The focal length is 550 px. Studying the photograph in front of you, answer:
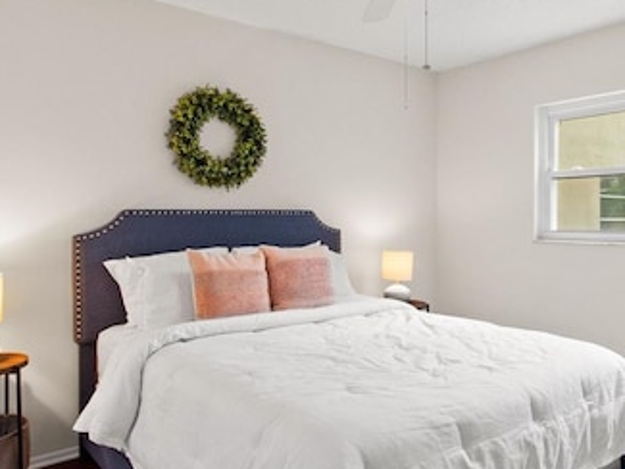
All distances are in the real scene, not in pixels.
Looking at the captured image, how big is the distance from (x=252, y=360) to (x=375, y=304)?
121cm

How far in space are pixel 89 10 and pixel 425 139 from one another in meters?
2.75

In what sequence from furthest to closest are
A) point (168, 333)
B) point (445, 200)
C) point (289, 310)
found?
point (445, 200) → point (289, 310) → point (168, 333)

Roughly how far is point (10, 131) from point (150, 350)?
1.43 metres

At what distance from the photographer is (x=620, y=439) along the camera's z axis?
2.03 metres

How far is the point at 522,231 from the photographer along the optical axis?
160 inches

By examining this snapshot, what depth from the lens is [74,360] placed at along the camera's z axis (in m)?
3.18

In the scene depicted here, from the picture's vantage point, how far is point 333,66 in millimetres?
4127

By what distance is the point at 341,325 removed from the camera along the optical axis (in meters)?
2.84

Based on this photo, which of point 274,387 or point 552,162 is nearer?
point 274,387

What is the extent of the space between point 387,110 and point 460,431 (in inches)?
130

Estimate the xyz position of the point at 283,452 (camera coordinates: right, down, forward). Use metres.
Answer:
(-0.07, 0.58, 1.52)

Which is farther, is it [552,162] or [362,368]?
[552,162]

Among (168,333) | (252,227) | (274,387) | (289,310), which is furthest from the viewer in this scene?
(252,227)

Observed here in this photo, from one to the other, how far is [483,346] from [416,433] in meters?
0.92

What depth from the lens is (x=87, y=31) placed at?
10.4 feet

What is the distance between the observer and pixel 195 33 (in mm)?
3513

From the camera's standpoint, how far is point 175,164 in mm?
3476

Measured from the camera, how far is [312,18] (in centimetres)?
354

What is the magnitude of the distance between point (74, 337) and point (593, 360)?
2.62 metres

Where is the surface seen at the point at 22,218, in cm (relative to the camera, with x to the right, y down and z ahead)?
(-147, -9, 304)

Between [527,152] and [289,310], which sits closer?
[289,310]

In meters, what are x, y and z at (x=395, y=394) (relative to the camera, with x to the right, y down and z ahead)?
(0.27, 0.51, 1.75)
